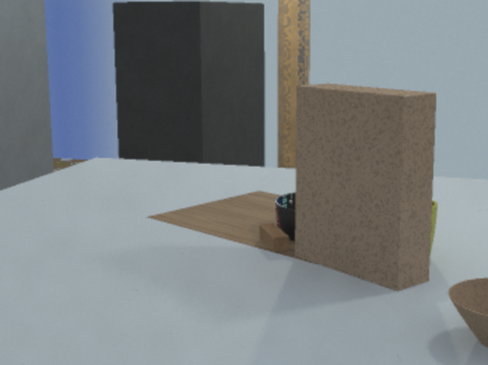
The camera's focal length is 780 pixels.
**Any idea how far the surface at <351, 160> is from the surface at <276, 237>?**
17.0 centimetres

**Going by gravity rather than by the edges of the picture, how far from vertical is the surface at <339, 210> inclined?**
0 degrees

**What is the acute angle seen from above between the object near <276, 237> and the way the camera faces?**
14 degrees

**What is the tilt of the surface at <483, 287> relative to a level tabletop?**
58 degrees

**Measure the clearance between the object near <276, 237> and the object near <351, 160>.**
2.2 centimetres

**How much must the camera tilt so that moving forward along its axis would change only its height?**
78 degrees

